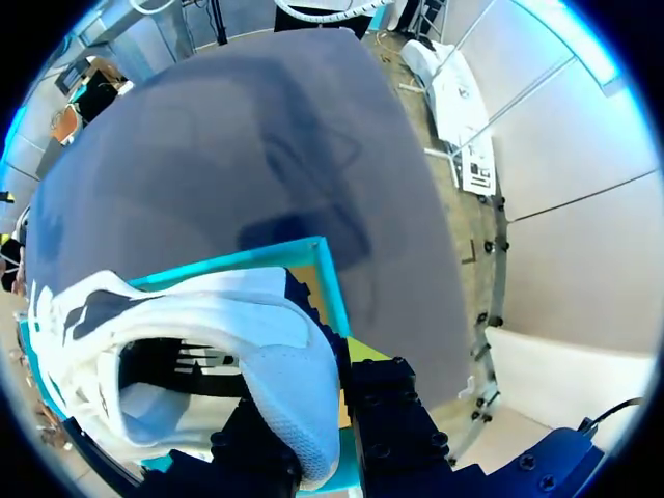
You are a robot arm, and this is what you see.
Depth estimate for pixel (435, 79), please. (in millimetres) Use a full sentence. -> In camera coordinates, pixel (435, 79) has a depth of 1052 millimetres.
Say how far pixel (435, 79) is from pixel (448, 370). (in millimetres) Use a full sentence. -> A straight line from pixel (435, 79) to pixel (448, 370) would be 1716 millimetres long.
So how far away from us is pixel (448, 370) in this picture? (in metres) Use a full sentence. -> Pixel (448, 370) sits 0.318 metres from the camera.
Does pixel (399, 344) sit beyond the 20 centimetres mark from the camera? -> Yep.
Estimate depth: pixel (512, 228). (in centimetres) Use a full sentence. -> Pixel (512, 228) sits 107.5 centimetres from the camera.
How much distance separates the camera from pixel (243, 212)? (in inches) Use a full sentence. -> Seen from the camera, pixel (243, 212) lies at a depth of 12.2 inches.
